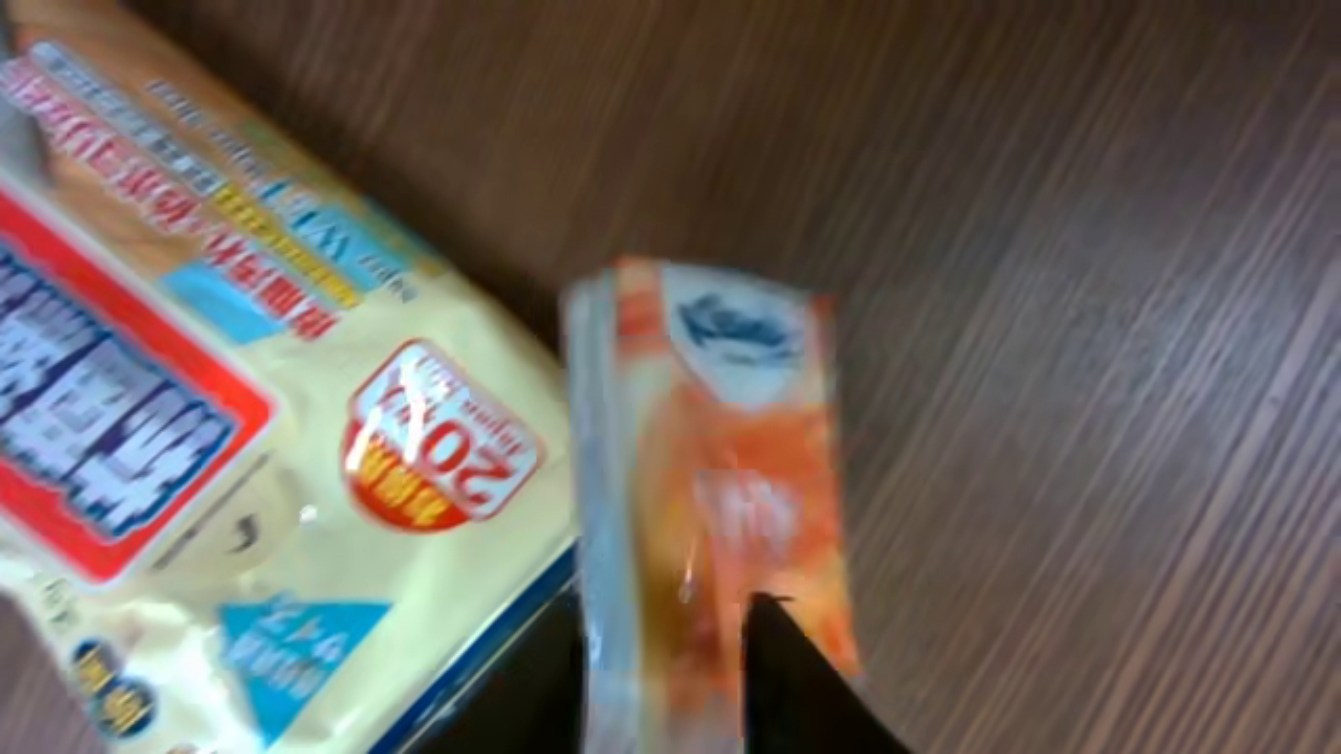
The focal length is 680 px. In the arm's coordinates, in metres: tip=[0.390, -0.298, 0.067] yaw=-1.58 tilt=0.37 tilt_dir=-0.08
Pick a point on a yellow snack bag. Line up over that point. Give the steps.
Yellow snack bag: at (212, 461)
Spot straight below the gripper: (657, 499)
Gap right in the picture ≈ -0.088 m
Gap up in the picture ≈ 0.015 m
Picture right, in the arm's axes = (cos(yaw), sin(yaw)) = (cos(-1.58), sin(-1.58)) = (-0.009, -1.000)
Picture up, in the arm's axes = (-sin(yaw), cos(yaw)) = (1.000, -0.009)
Move = gap right × picture right + gap up × picture up = -0.088 × (-0.009, -1.000) + 0.015 × (1.000, -0.009) = (0.016, 0.088) m
Goal = tip + move = (0.390, -0.298) + (0.016, 0.088) = (0.406, -0.210) m
Length of the move = √(0.016² + 0.088²) = 0.089 m
Lined up to begin with (within 0.02 m)? 0.089 ≥ 0.02, so no
